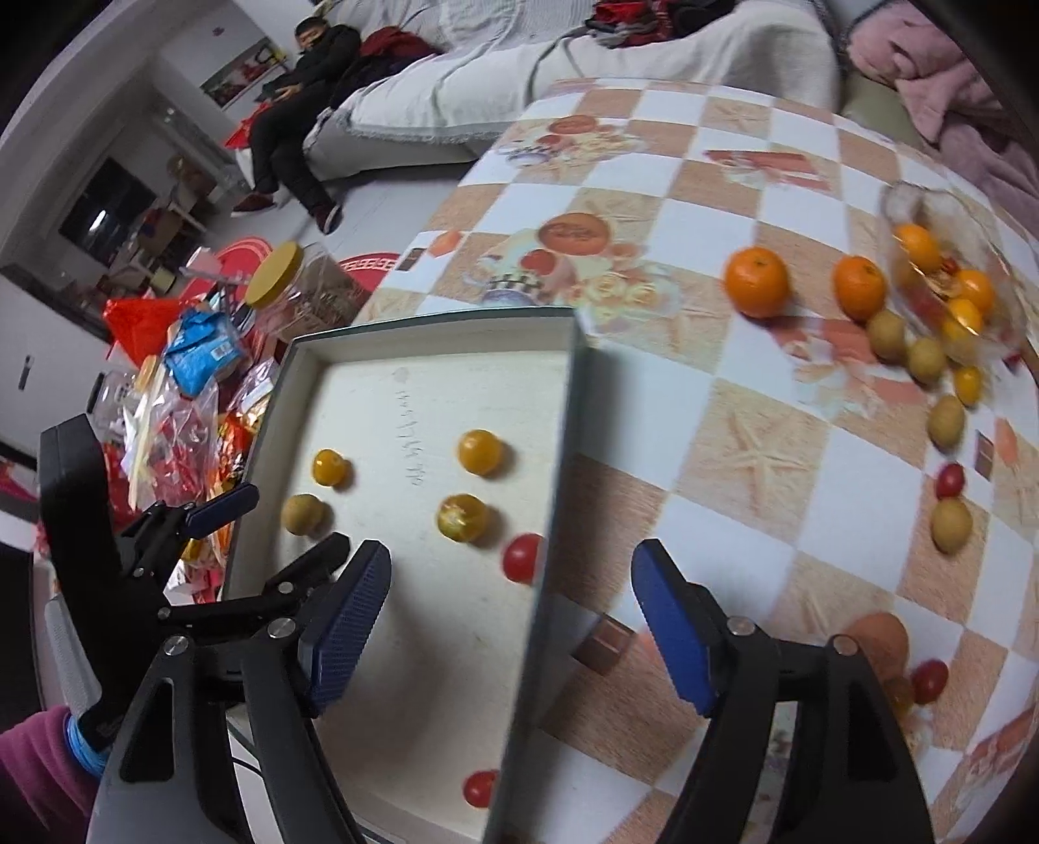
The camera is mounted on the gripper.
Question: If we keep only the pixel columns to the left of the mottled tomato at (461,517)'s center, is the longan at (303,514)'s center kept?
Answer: yes

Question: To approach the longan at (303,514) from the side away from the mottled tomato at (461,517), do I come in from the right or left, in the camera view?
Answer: left

